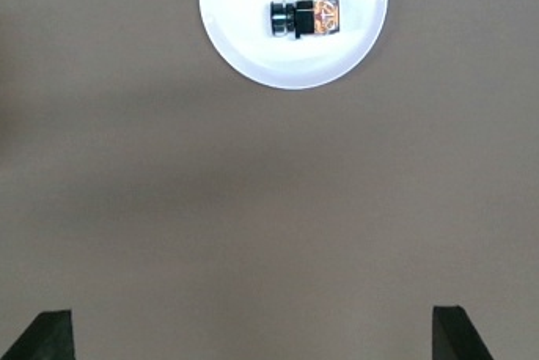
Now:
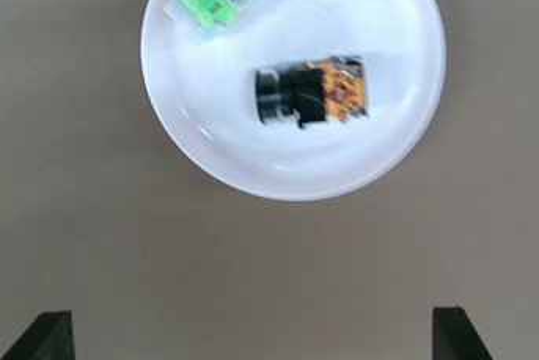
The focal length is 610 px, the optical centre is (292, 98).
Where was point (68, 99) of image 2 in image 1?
[145, 18]
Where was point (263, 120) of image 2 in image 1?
[274, 32]
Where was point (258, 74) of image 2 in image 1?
[273, 4]
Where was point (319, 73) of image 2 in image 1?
[311, 2]
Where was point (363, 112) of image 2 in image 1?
[337, 30]
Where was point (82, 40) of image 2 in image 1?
out of view
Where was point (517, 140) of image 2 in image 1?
[434, 58]
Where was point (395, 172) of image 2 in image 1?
[356, 77]
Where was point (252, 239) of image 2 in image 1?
[259, 122]
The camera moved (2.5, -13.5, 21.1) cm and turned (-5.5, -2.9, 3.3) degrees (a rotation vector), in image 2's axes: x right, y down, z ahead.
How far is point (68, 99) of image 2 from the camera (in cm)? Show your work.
In image 1: (145, 18)
Lens distortion: small
Without the rotation = (145, 18) rotated by (5.5, 2.9, -3.3) degrees = (169, -33)
Shift in y = -33 - 99 = -132 px
Pixels from centre = -33 - 98 = -131 px
Depth = (focal length × move down - pixels from centre × move ahead) / shift = (610 × (-13.5) - (-131) × 21.1) / (-132) = (-8235 - (-2764.1)) / (-132) = -5470.9 / (-132) = 41.4 cm
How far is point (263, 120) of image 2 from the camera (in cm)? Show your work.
In image 1: (274, 32)
Lens distortion: small
Without the rotation = (274, 32) rotated by (5.5, 2.9, -3.3) degrees = (299, -28)
Shift in y = -28 - 120 = -148 px
Pixels from centre = -28 - 98 = -126 px
Depth = (focal length × move down - pixels from centre × move ahead) / shift = (610 × (-13.5) - (-126) × 21.1) / (-148) = (-8235 - (-2658.6)) / (-148) = -5576.4 / (-148) = 37.7 cm
